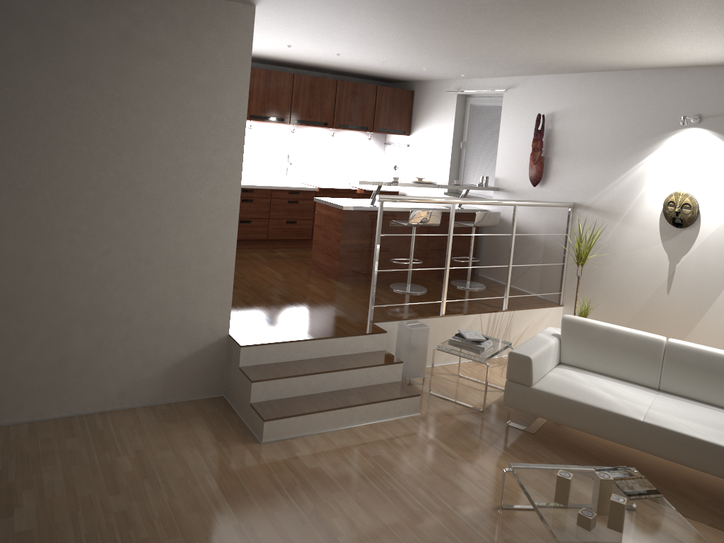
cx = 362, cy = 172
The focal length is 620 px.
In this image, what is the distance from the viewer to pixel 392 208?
21.7ft

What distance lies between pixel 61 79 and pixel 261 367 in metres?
2.29

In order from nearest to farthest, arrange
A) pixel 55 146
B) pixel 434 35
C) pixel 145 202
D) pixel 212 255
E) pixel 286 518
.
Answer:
pixel 286 518, pixel 55 146, pixel 145 202, pixel 212 255, pixel 434 35

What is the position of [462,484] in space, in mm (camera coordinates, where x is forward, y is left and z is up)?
(3600, -586, -1815)

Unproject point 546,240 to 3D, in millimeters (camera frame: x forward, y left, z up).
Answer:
(6499, -1941, -717)

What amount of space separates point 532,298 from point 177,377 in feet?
12.2

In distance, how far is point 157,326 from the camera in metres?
4.21

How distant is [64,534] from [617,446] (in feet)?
11.3

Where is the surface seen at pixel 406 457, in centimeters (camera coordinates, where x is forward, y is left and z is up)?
(385, -28, -177)

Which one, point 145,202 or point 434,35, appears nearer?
point 145,202

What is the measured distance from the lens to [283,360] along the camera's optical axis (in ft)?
14.6

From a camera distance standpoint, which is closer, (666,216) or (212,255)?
(212,255)

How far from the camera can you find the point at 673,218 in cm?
526

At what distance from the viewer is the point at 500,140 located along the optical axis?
7173mm

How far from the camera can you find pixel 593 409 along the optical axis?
3965mm

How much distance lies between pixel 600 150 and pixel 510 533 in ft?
12.5

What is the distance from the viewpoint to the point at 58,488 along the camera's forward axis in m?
3.21

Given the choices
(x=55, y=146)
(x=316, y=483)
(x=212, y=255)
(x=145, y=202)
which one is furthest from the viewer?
(x=212, y=255)

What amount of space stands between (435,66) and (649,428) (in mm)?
4143

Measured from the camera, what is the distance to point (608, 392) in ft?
13.7

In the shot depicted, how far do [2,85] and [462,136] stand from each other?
554 cm

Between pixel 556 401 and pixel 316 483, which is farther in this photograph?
pixel 556 401

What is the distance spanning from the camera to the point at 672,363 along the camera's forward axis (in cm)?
428
